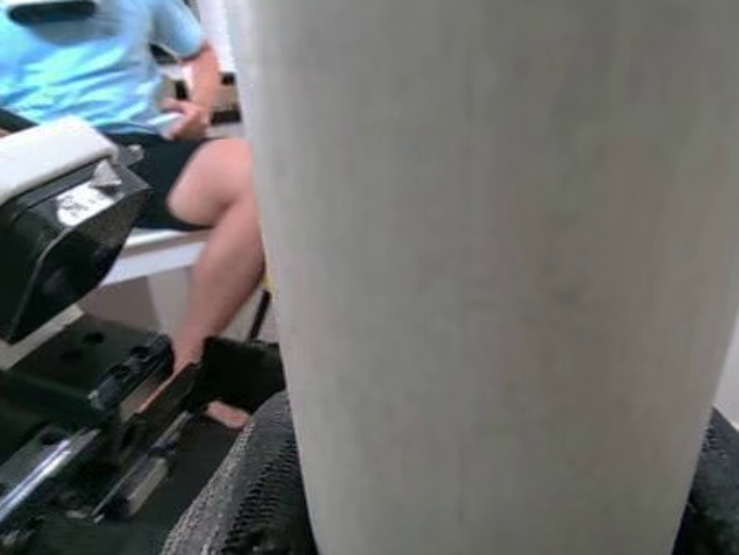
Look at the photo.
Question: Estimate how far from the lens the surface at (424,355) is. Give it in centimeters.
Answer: 5.6

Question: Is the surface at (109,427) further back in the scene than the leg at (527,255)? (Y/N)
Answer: Y.

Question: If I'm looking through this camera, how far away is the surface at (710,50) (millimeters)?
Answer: 47

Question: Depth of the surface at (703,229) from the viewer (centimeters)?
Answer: 5.3

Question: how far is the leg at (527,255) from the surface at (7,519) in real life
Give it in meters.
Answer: 0.154

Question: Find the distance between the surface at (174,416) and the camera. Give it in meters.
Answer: 0.211

